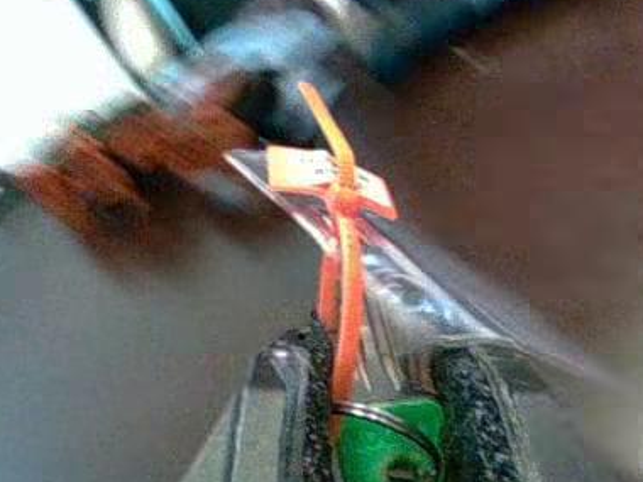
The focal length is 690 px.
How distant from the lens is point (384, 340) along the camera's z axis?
10.7cm

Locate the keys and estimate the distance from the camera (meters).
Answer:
[384, 460], 0.094 meters

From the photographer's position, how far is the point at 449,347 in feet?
0.31

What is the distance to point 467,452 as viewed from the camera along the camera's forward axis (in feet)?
0.27

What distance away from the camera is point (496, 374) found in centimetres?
8.7

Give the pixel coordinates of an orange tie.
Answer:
(344, 229)

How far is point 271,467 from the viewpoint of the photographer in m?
0.07

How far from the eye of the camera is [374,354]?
0.10 m

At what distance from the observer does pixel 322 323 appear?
4.25 inches

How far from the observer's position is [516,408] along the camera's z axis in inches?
3.19
